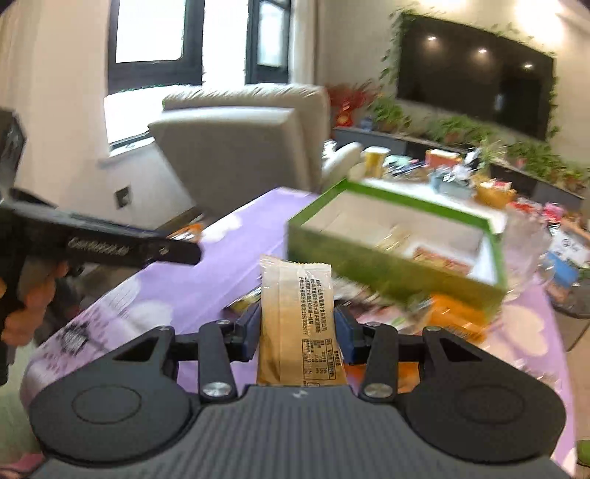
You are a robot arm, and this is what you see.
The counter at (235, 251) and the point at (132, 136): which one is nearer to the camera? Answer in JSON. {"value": "counter at (235, 251)"}
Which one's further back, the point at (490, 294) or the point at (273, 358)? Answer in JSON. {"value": "point at (490, 294)"}
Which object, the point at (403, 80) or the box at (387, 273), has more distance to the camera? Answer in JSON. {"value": "point at (403, 80)"}
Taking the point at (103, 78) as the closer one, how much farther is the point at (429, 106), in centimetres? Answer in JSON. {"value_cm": 130.5}
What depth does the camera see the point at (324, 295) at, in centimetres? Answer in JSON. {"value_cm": 12.5}
